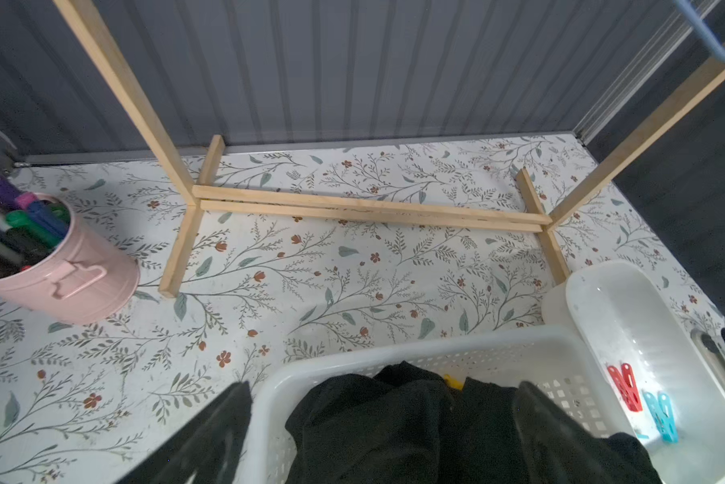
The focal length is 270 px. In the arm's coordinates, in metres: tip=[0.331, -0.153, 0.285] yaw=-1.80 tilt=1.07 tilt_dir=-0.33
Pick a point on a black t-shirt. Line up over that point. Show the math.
Black t-shirt: at (390, 418)
Spot straight below the gripper: (346, 418)
Offset right in the image ≈ 0.031 m
Offset up in the image ≈ -0.001 m
Image right, in the arm's axes = (cos(yaw), sin(yaw)) = (cos(-1.80), sin(-1.80)) = (-0.227, -0.974)
Image up, in the arm's axes = (-sin(yaw), cos(yaw)) = (0.974, -0.227)
Move = offset right × image right + offset up × image up = 0.031 × (-0.227, -0.974) + (-0.001) × (0.974, -0.227) = (-0.008, -0.030) m
New position = tip + move = (0.331, -0.153) + (-0.008, -0.030) = (0.323, -0.183) m
Length of the move = √((-0.008)² + (-0.030)²) = 0.031 m
Already lined up (within 0.02 m)? 0.031 ≥ 0.02, so no
